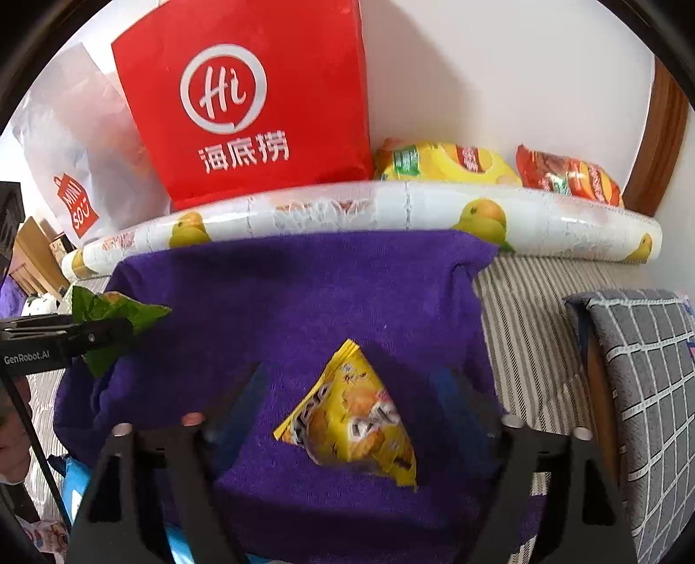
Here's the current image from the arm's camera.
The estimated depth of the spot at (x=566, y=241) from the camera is 182 mm.
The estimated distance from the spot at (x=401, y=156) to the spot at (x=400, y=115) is 79 mm.
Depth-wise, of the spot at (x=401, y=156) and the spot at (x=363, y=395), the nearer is the spot at (x=363, y=395).
